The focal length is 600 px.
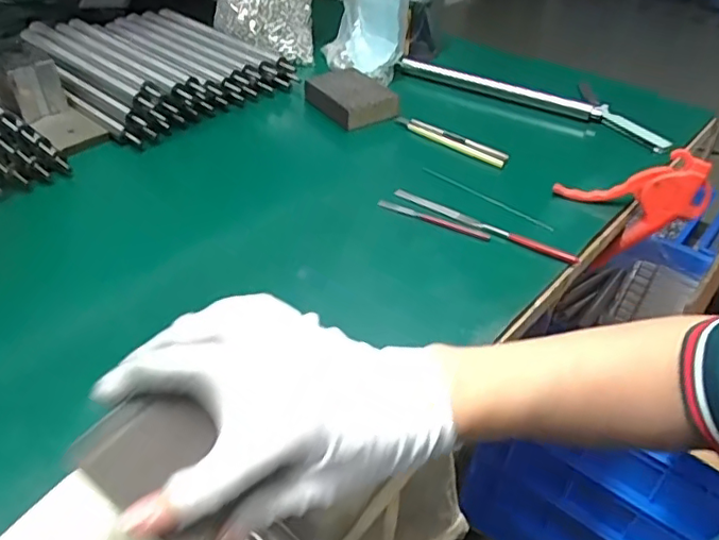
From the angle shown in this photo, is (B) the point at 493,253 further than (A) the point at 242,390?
Yes

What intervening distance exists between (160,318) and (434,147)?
1.110 ft

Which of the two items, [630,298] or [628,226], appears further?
[630,298]

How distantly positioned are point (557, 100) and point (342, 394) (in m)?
0.56

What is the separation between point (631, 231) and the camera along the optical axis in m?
0.56

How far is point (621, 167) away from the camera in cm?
67.3

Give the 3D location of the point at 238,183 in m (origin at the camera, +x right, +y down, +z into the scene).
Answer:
(-0.128, -0.091, 0.636)

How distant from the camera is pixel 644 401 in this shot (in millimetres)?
334

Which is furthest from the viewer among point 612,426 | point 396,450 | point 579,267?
point 579,267

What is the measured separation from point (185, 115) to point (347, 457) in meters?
0.50

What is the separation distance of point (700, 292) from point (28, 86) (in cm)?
72.0

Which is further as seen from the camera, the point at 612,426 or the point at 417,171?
the point at 417,171

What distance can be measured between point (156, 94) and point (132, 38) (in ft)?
0.60

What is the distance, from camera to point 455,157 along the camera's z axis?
0.62m

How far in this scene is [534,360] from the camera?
0.34 meters

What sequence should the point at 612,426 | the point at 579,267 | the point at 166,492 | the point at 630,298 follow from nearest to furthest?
the point at 166,492 < the point at 612,426 < the point at 579,267 < the point at 630,298

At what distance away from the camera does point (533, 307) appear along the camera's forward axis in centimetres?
45.0

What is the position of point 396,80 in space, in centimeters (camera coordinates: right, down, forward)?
(4.8, -24.6, 78.0)

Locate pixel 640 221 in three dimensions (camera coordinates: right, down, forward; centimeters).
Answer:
(26.0, -4.5, 55.7)

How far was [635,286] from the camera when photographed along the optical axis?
85.3 centimetres

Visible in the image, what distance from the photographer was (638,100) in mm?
778

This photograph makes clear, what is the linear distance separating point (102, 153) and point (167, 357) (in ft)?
1.39

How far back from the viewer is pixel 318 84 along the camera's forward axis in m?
0.69
